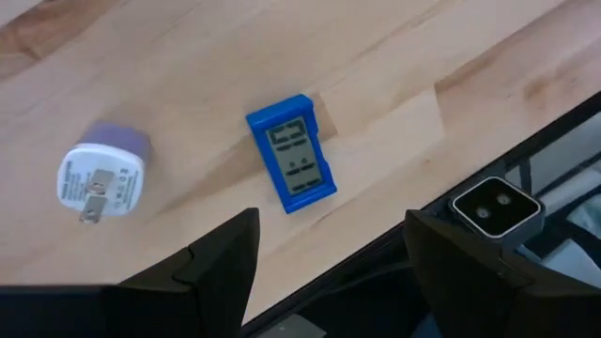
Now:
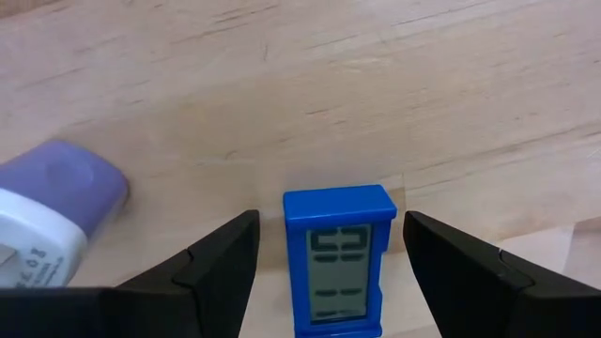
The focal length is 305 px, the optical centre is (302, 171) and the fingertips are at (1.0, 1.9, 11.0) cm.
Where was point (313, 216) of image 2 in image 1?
[266, 119]
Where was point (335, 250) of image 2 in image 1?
[287, 140]
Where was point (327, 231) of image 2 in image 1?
[278, 128]
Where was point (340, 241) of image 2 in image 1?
[288, 134]
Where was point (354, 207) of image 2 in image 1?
[288, 107]
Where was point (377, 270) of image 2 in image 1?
[318, 145]
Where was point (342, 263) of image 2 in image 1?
[295, 148]
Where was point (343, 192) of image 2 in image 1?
[280, 103]
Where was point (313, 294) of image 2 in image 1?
[285, 175]
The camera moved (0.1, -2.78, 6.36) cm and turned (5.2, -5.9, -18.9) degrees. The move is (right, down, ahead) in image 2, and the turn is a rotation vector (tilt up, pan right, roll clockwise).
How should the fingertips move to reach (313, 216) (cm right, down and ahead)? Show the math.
In image 1: (266, 119)
Lens distortion: small
With the camera's turn undone = (266, 119) rotated by (-5.2, 5.9, 18.9) degrees = (311, 143)
Shift in y = 143 - 216 = -73 px
Pixels from centre = 143 - 171 = -28 px
Depth = (focal length · move down - pixels from centre · move ahead) / shift = (305 · (-2.78) - (-28) · 6.36) / (-73) = (-847.9 - (-178.08)) / (-73) = -669.82 / (-73) = 9.2 cm
Right of the camera = (x - centre x) · depth / focal length = (313 - 302) · 9.2 / 305 = 0.3 cm
Down from the camera = (y - centre y) · depth / focal length = (216 - 171) · 9.2 / 305 = 1.4 cm
From the fingertips = (right, down, depth) - fingertips = (0.3, 1.4, 9.2) - (1.0, 1.9, 11.0) = (-0.7, -0.5, -1.8) cm
Between the fingers? maybe
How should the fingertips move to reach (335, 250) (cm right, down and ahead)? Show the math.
In image 1: (287, 140)
Lens distortion: small
With the camera's turn undone = (287, 140) rotated by (-5.2, 5.9, 18.9) degrees = (324, 169)
Shift in y = 169 - 250 = -81 px
Pixels from centre = 169 - 171 = -2 px
Depth = (focal length · move down - pixels from centre · move ahead) / shift = (305 · (-2.78) - (-2) · 6.36) / (-81) = (-847.9 - (-12.72)) / (-81) = -835.18 / (-81) = 10.3 cm
Right of the camera = (x - centre x) · depth / focal length = (335 - 302) · 10.3 / 305 = 1.1 cm
Down from the camera = (y - centre y) · depth / focal length = (250 - 171) · 10.3 / 305 = 2.7 cm
From the fingertips = (right, down, depth) - fingertips = (1.1, 2.7, 10.3) - (1.0, 1.9, 11.0) = (0.1, 0.8, -0.7) cm
Between the fingers? yes
